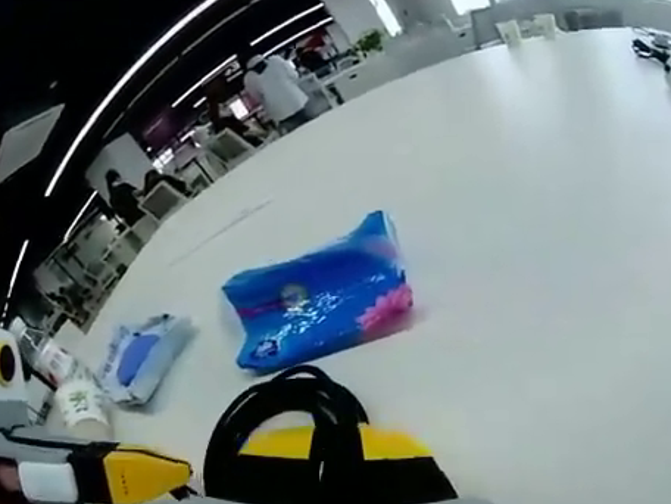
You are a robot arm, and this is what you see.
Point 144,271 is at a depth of 27.2 inches.
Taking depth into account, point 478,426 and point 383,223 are 5.0 inches apart.
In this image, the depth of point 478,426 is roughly 4.1 inches.
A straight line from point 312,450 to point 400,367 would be 3.2 inches long.
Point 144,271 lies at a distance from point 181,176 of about 121.8 inches.
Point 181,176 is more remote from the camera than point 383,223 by 122.8 inches.
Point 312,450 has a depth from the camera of 3.1 inches.
